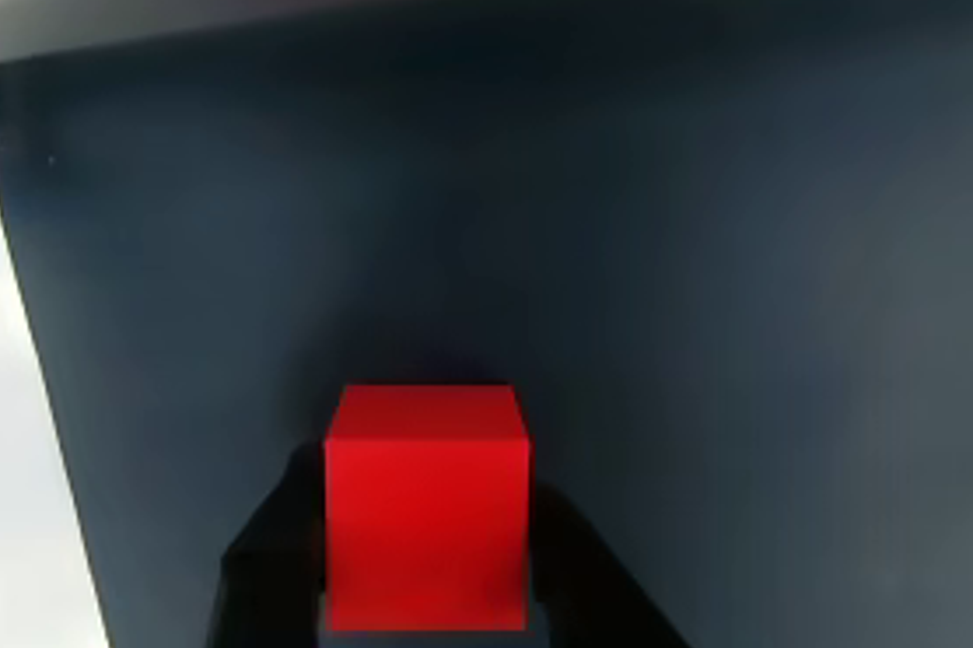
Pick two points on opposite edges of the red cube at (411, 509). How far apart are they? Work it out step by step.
Real size ≈ 3.1 cm
Endpoints: (327, 509), (526, 509)
Apparent size = 526 − 327 = 199 px
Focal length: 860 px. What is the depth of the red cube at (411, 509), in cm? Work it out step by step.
Depth = focal length × real size / apparent size = 860 × 3.1 / 199 = 13.4 cm
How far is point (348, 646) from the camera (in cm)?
16.8
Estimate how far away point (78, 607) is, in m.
0.166
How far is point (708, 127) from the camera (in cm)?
16.9
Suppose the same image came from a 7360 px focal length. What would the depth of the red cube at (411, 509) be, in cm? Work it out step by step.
Depth = focal length × real size / apparent size = 7360 × 3.1 / 199 = 114.7 cm
